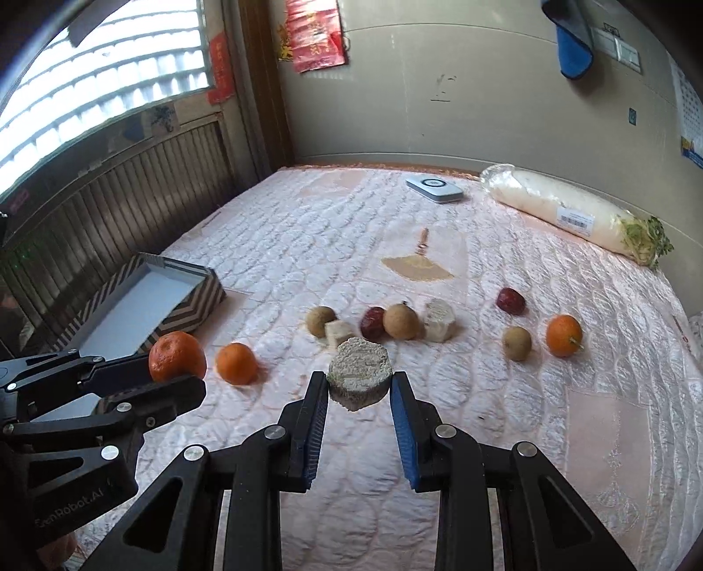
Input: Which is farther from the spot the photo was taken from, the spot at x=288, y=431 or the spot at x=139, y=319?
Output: the spot at x=139, y=319
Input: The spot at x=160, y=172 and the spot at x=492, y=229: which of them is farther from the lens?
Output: the spot at x=160, y=172
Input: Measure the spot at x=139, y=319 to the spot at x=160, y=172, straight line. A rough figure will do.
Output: 0.38 m
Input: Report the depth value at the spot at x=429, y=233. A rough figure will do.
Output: 0.31 m
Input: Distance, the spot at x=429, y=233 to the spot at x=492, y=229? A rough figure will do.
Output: 0.09 m
